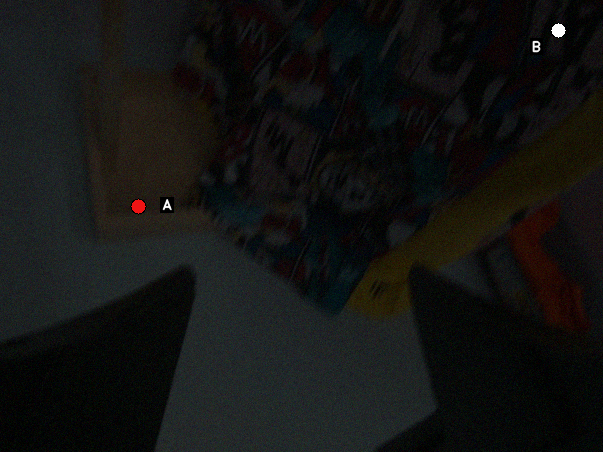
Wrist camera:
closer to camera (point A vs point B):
Point B
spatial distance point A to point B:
19.4 in
